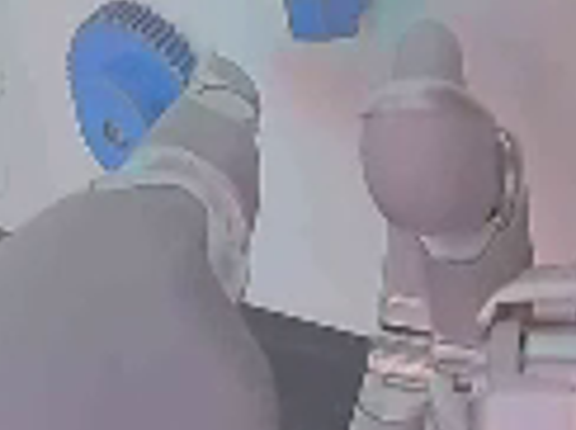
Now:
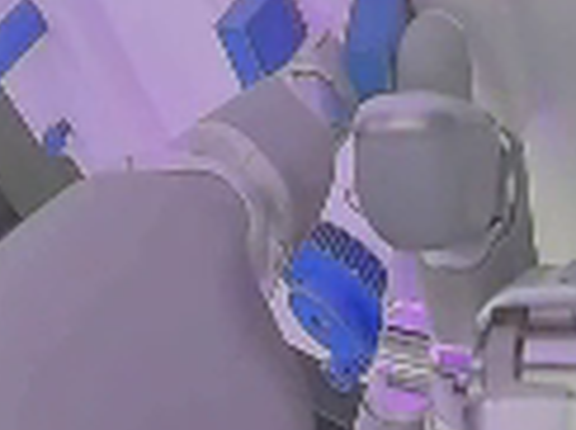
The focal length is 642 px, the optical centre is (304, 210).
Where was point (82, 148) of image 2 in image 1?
out of view
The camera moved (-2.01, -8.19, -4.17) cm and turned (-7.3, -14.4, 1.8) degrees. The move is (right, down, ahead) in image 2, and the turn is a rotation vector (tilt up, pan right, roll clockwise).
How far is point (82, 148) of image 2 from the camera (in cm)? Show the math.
Match in image 1: out of view, so can't triangulate
Depth by eye ≈ 33.4 cm
